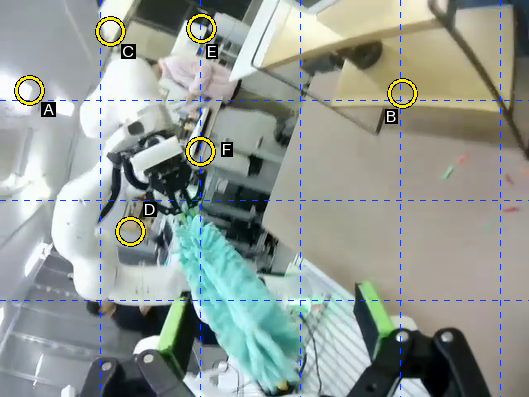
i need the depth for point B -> 1.4 ft
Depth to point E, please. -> 13.5 ft
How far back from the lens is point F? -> 6.8 ft
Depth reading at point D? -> 9.4 ft
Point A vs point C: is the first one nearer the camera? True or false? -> True
